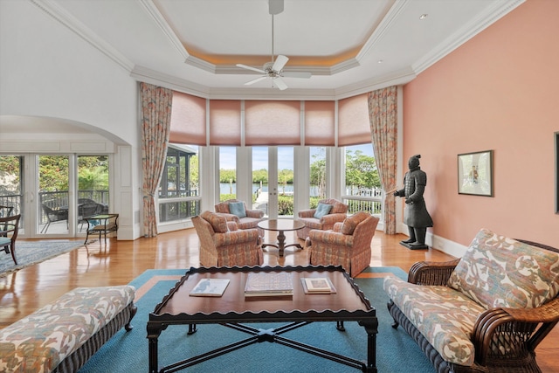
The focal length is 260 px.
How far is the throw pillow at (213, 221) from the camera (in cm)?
349.8
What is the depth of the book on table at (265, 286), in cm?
205.7
